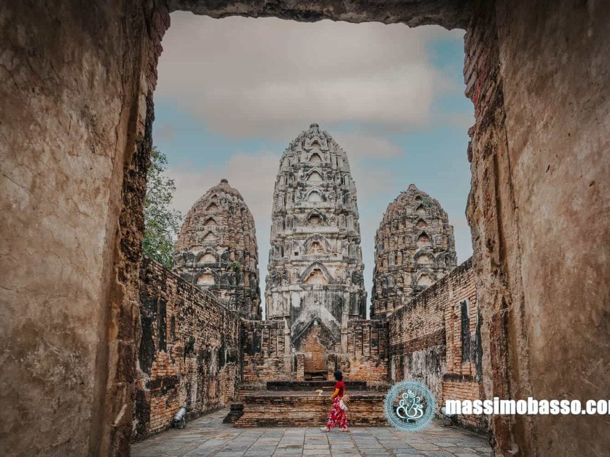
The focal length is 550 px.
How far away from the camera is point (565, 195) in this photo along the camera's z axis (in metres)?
2.94

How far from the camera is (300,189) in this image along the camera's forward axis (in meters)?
35.0

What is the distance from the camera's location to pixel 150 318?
30.4 ft

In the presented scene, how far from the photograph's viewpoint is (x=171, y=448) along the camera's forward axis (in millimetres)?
8001

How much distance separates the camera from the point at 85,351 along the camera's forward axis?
3263 millimetres

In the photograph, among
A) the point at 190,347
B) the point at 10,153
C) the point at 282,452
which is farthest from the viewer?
the point at 190,347

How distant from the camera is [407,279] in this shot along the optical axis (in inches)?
1260

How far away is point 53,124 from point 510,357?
10.3 feet

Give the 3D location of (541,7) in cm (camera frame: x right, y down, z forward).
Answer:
(137, -128, 320)

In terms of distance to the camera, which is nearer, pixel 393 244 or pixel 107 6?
pixel 107 6

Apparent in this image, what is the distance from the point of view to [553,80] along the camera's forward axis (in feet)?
10.0

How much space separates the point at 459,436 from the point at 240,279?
23.7 metres

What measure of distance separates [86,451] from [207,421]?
9195 millimetres

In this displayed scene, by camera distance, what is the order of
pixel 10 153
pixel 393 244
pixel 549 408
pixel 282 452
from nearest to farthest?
1. pixel 10 153
2. pixel 549 408
3. pixel 282 452
4. pixel 393 244

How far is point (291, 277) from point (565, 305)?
2900 cm

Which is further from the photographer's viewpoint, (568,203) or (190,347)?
(190,347)

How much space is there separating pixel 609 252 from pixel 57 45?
2.90 m

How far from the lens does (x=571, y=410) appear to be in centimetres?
291

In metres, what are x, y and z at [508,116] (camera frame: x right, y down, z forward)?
(1.42, -0.78, 3.85)

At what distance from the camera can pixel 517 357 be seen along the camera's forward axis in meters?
3.63

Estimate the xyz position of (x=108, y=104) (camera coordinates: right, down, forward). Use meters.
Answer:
(-1.28, -0.81, 3.63)

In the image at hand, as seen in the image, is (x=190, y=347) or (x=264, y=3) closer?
(x=264, y=3)

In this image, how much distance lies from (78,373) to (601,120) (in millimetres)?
3043
